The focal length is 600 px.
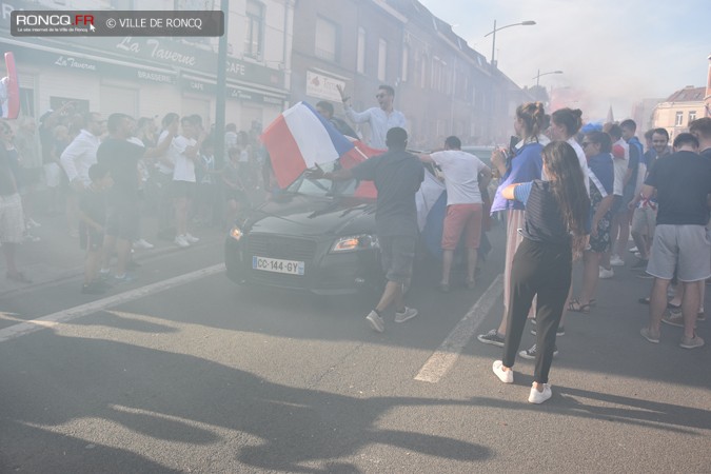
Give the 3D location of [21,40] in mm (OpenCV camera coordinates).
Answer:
(-7069, -4159, 12633)

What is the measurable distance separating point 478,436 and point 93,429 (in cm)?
219

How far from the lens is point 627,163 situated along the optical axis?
819 centimetres

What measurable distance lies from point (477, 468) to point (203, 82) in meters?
16.7

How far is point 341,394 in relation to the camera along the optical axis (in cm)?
395

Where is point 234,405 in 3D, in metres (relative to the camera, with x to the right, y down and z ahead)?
(-0.76, 1.05, 3.73)

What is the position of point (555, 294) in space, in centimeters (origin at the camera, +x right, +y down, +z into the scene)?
(135, 39, 401)

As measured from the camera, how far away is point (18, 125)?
11859 millimetres

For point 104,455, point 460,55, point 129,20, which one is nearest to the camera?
point 104,455

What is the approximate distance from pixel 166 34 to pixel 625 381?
15439mm

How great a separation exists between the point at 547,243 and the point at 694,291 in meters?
2.23

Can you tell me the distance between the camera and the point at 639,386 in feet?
14.3

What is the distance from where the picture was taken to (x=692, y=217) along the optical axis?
5.33 metres

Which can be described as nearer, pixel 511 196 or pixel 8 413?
pixel 8 413

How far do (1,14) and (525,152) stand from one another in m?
12.1

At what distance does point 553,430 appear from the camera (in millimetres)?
3562

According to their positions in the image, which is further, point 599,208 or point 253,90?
point 253,90

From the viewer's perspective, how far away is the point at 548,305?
4.03 metres

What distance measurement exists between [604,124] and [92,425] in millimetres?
7298

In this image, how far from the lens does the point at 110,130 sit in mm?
6770

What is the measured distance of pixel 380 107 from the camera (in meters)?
9.05

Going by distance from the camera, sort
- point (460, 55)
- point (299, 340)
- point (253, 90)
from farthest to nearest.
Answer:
point (460, 55) → point (253, 90) → point (299, 340)

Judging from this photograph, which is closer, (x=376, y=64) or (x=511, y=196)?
(x=511, y=196)
